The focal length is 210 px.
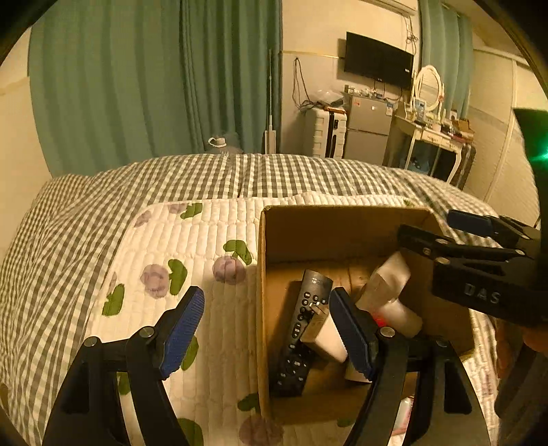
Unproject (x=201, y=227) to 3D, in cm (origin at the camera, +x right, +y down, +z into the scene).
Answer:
(-10.2, -1.2, 32.2)

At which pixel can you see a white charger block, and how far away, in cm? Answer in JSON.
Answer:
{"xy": [325, 333], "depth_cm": 19.1}

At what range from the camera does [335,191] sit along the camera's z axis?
394mm

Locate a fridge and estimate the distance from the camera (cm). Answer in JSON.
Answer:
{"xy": [366, 127], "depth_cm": 144.4}

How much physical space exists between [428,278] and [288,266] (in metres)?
0.194

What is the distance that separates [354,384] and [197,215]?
0.336m

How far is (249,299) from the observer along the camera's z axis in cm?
25.5

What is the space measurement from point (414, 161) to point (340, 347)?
89.51 inches

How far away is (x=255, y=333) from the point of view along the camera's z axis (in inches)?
8.99

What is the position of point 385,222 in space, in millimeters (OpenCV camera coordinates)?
(143, -15, 225)

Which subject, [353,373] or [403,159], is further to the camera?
[403,159]

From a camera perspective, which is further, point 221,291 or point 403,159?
point 403,159

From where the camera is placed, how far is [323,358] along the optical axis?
7.87 inches

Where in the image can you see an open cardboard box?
(264, 274)

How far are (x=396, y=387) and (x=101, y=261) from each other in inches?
13.40

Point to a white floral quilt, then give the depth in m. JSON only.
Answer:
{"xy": [192, 247], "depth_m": 0.296}

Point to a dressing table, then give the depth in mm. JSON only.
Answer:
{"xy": [428, 137], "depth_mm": 1308}

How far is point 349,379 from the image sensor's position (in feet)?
0.589

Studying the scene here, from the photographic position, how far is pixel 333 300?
10.5cm

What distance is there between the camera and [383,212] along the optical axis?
0.210 meters

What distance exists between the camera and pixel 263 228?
0.615ft

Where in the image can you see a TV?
[377, 62]
